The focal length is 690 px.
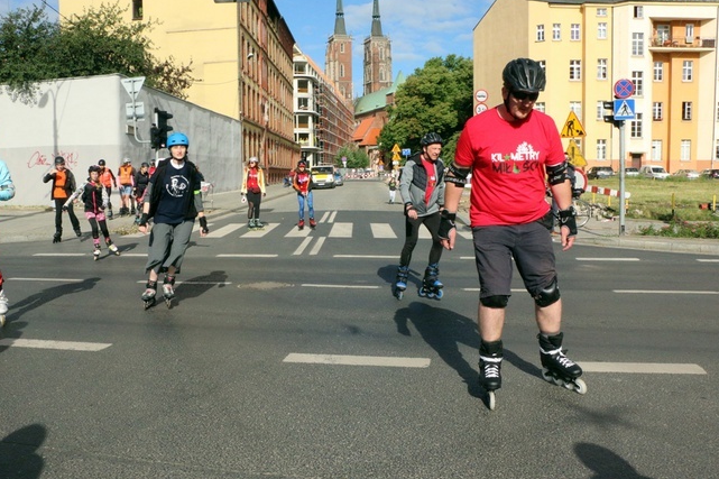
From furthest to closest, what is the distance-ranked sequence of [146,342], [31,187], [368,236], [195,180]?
[31,187], [368,236], [195,180], [146,342]

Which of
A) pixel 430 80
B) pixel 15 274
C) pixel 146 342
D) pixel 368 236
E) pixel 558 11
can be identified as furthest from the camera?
pixel 430 80

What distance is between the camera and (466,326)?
666 centimetres

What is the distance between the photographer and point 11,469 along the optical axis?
3.28m

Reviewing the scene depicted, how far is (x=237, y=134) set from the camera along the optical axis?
46803 mm

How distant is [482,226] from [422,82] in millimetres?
76583

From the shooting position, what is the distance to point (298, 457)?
3418mm

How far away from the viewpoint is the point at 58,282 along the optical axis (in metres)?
9.73

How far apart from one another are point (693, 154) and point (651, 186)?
2978cm

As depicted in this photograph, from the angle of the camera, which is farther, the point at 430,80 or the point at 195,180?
the point at 430,80

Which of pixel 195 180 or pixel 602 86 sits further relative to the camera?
pixel 602 86

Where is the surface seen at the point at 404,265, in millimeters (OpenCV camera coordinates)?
(556, 321, 8590)

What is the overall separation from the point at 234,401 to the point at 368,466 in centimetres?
135

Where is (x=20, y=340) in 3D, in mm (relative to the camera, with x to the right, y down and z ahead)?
(-3013, 898, 6134)

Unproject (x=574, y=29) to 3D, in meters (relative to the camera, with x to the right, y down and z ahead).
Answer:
(19.37, -18.85, 62.79)

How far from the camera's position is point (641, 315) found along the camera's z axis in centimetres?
721

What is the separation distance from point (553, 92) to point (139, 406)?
6349cm

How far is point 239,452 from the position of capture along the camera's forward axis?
3481 millimetres

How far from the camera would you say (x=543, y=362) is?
4712 millimetres

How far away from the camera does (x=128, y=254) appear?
13.4m

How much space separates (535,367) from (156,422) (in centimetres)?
277

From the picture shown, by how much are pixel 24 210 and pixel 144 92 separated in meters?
6.67

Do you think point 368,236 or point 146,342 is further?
point 368,236
